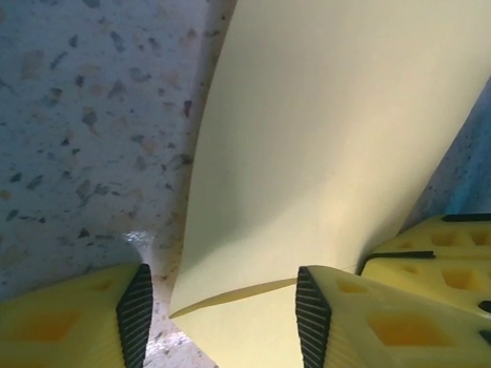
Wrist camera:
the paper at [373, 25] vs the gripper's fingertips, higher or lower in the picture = higher
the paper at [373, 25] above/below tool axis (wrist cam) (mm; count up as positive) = 49
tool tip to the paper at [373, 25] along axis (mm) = 43
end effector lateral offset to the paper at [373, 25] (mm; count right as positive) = 39
